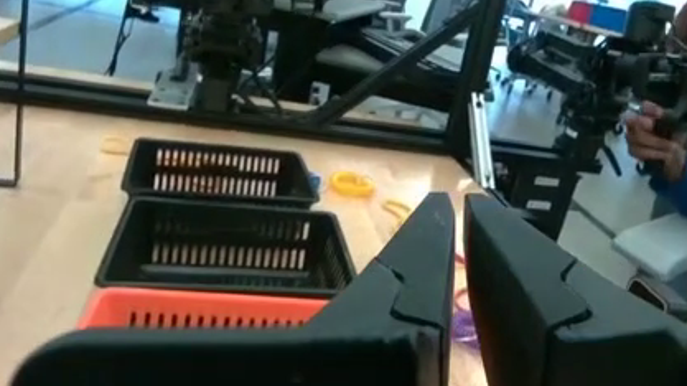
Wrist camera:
Query: Do we move right or left to line up with the orange tray at (122, 307)?
Result: left
Query: Does pointing the jaws straight at the orange tray at (122, 307) require an upward or a downward shift in the gripper camera image?
Result: down
Query: How far does the hand have to reach forward to get level with the orange tray at (122, 307), in inches?
Result: 5.3 inches
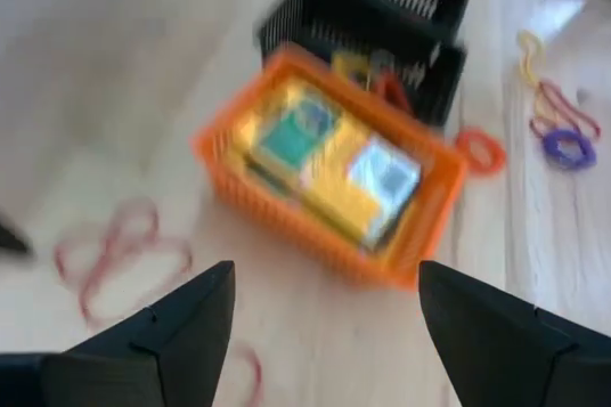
Query: Do we move right or left to line up with the slotted orange tray at (385, 268)?
Result: right
Query: How far does the hand have to reach forward to get level with the slotted orange tray at (385, 268), in inches?
Result: 4.0 inches
